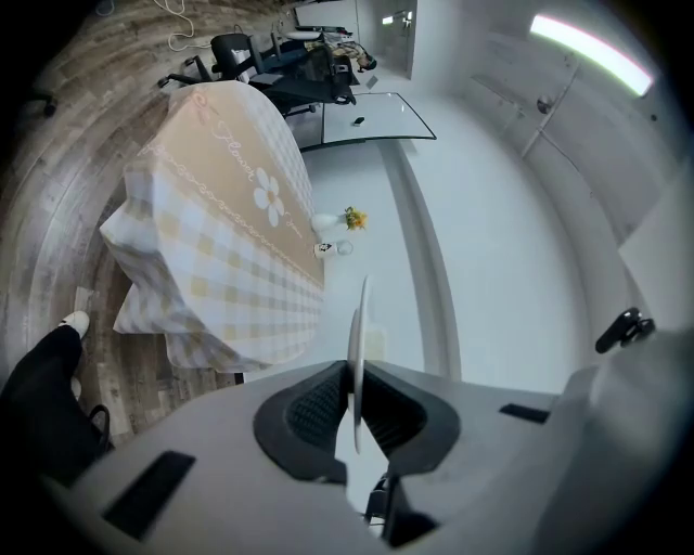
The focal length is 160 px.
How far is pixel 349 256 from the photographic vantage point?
3.566 feet

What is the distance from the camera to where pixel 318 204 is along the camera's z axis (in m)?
1.245

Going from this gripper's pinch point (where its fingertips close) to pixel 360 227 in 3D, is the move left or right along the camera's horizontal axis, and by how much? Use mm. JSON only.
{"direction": "right", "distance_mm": 61}

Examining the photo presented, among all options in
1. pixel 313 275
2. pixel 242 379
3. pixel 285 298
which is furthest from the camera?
pixel 242 379

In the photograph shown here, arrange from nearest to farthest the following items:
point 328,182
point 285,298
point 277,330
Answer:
point 277,330, point 285,298, point 328,182

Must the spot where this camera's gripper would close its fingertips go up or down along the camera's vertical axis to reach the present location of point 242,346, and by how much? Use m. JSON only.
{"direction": "down", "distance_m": 0.084}

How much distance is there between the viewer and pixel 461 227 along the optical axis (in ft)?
2.989

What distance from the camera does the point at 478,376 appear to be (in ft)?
2.202

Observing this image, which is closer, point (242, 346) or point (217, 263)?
point (217, 263)

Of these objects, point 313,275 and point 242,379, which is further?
point 242,379

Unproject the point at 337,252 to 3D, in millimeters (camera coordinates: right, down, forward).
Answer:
(-54, -136, 888)

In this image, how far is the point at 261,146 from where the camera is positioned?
39.6 cm

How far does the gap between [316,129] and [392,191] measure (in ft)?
4.750

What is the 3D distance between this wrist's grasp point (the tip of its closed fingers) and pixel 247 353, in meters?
0.294

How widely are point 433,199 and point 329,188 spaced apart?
0.832m

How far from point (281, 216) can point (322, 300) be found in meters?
0.562

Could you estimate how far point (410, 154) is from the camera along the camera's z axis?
113.6cm

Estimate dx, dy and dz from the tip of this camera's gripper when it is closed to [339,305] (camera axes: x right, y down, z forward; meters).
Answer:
(-0.055, 0.123, 0.890)

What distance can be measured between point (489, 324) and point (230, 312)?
1.141m

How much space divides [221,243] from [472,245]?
1188mm

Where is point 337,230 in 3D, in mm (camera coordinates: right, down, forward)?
(-71, -335, 1154)

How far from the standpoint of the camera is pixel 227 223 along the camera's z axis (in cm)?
27.4

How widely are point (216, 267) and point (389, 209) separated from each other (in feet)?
3.879

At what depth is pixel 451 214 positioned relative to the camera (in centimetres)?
94.5

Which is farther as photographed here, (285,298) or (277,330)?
(285,298)

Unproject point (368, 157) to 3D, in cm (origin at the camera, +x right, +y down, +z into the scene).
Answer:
(19.6, -114.0, 136.0)

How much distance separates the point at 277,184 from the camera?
504mm
